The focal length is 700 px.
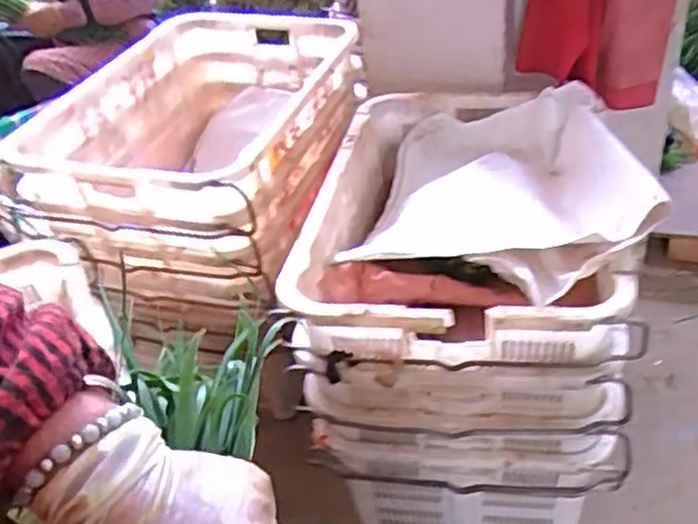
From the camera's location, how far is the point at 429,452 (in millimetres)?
1051

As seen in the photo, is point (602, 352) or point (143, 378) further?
point (602, 352)

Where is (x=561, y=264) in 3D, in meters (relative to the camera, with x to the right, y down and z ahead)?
(0.303, 0.004, 0.969)

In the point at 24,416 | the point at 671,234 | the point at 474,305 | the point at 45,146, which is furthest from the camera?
the point at 671,234

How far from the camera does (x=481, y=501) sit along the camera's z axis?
1139mm

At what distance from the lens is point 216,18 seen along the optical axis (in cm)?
163.9

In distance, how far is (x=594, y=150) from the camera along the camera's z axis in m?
1.104

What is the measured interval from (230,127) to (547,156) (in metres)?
0.757

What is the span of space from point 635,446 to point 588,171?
1.990 ft

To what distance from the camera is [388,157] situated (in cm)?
140.1

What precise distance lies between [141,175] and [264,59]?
1.982 ft

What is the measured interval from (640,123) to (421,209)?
610 mm

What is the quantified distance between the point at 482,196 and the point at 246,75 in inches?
30.01

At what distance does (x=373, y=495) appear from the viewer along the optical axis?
1176 mm

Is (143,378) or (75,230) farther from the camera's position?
(75,230)

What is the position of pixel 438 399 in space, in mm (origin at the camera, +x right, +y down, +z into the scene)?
(129, 196, 986)

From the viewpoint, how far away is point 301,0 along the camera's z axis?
2373 mm

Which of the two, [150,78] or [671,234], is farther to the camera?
[671,234]

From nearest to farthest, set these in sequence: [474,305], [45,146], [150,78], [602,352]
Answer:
1. [602,352]
2. [474,305]
3. [45,146]
4. [150,78]

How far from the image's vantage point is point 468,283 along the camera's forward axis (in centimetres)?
103.0

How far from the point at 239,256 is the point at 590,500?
31.18 inches

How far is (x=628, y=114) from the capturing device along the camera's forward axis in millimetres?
1385

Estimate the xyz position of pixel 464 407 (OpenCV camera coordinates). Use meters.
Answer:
(0.165, 0.208, 0.983)
